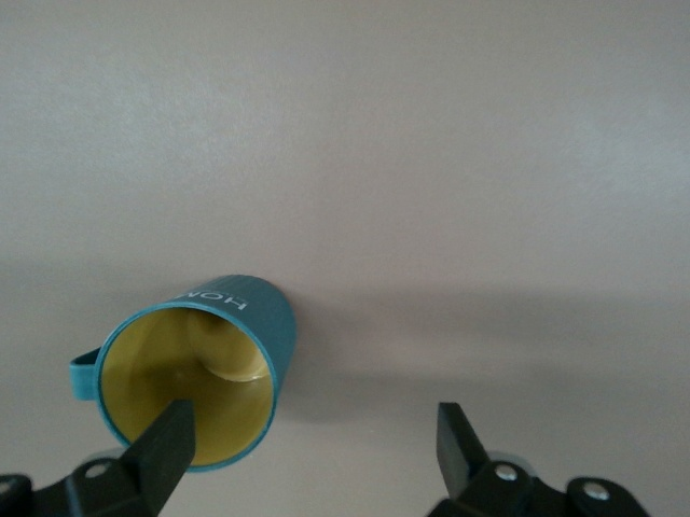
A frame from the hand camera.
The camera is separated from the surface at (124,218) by 10.9 inches.
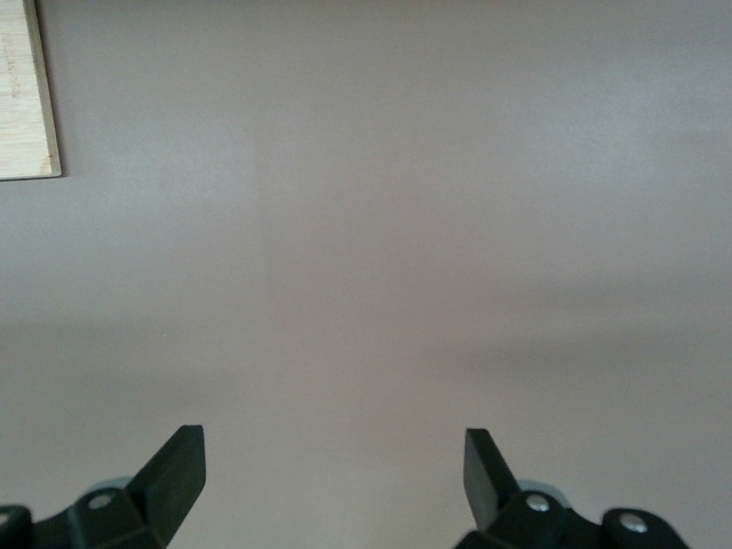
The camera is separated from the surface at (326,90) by 20.1 inches.
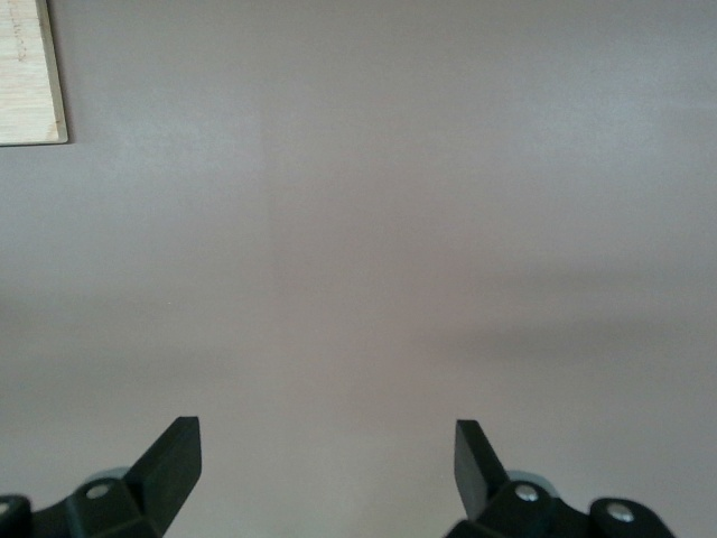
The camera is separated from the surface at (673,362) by 21.8 inches.
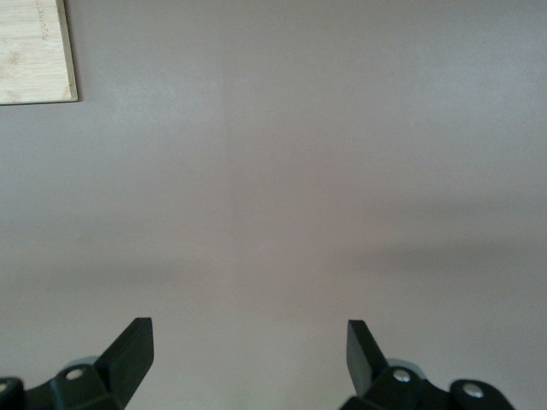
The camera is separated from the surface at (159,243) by 22.5 inches.
